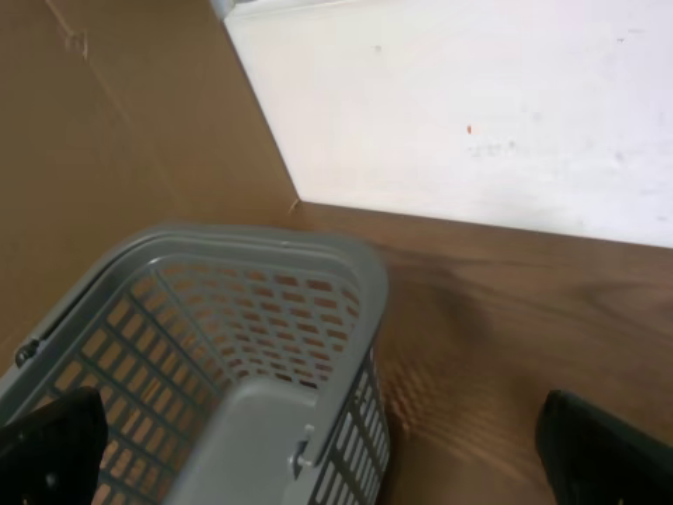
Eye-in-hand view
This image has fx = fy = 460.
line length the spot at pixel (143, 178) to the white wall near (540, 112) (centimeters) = 51
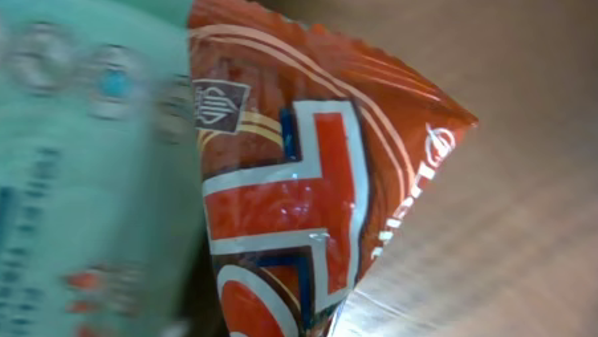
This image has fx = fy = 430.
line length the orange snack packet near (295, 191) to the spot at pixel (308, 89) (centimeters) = 2
